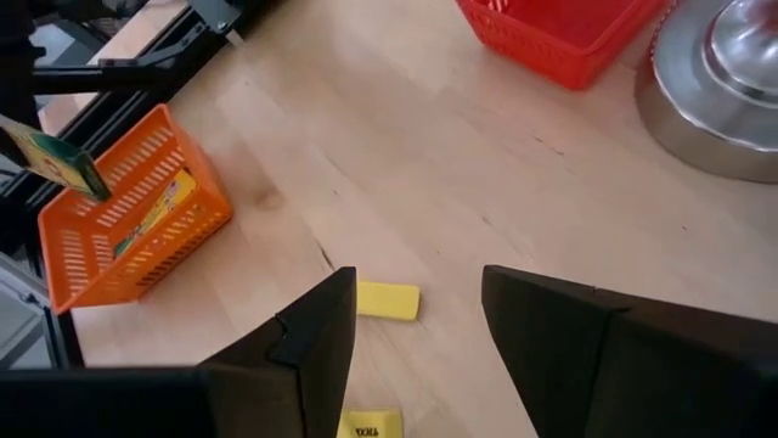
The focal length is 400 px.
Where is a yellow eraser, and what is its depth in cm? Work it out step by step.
Pixel: (384, 299)
Endpoints: (386, 316), (389, 284)
Apparent size = √((389 - 386)² + (316 - 284)²) = 32 px
Physical size ≈ 2.0 cm
Depth = focal length · physical size / apparent size = 400 · 2.0 / 32 = 25.0 cm
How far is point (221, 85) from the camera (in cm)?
40.9
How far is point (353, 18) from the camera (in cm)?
37.2
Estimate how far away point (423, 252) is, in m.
0.269
